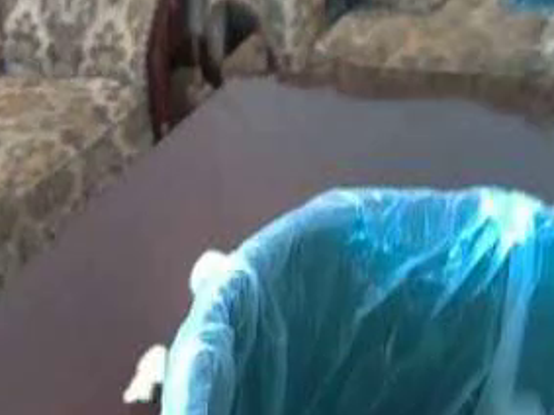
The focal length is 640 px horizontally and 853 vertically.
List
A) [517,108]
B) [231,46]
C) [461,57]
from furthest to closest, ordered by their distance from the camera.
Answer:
[231,46]
[461,57]
[517,108]

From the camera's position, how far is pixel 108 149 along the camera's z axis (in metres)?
1.628

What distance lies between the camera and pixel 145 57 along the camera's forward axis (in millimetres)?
1778

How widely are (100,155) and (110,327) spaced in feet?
2.600

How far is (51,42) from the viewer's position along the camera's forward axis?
1.895 metres

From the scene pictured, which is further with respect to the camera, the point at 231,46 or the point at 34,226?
the point at 231,46

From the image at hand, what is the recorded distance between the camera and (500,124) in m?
1.240

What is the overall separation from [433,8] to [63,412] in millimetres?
1506

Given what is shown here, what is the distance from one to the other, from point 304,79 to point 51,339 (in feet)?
2.829

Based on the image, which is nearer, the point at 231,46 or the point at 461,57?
the point at 461,57

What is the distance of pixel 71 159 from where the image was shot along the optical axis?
1520mm

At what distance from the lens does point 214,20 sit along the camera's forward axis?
1.944 m

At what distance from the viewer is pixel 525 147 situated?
45.91 inches

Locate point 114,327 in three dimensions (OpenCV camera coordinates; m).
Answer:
(-0.232, 0.128, 0.878)

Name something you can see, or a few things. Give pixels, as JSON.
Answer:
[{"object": "trash bin", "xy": [500, 367]}]

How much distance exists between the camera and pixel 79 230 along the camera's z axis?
3.624 ft

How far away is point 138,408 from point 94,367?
0.327ft

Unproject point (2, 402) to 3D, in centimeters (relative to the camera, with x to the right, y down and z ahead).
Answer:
(-35.8, 19.1, 77.7)
